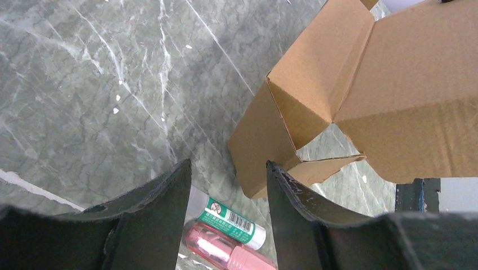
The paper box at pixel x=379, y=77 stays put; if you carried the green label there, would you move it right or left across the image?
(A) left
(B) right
B
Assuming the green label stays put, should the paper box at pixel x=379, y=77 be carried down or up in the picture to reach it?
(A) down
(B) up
A
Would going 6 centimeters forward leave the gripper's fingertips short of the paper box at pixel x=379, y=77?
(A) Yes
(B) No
B
